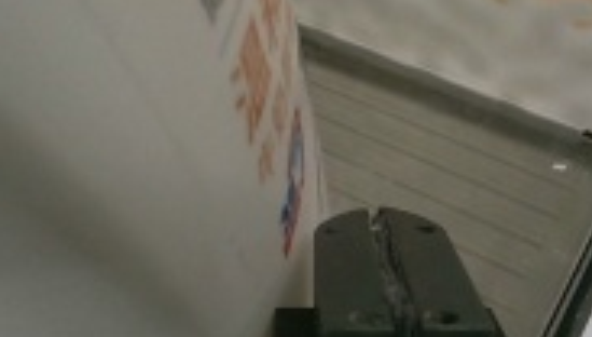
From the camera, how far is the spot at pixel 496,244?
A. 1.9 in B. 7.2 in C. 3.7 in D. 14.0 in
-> B
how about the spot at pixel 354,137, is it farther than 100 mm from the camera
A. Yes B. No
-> A
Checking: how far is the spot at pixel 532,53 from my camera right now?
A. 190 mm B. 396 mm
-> A
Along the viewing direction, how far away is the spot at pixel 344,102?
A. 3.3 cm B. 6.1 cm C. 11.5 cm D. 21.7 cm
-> D
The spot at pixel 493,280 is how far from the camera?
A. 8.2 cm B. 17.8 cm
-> B
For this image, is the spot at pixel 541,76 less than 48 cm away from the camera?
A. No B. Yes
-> B
